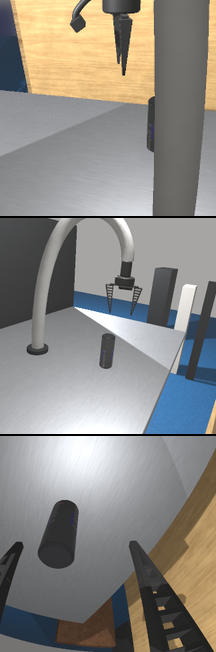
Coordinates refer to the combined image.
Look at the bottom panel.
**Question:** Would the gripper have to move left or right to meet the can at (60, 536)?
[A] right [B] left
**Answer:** B

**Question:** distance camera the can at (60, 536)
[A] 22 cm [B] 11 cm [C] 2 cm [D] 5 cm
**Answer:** A

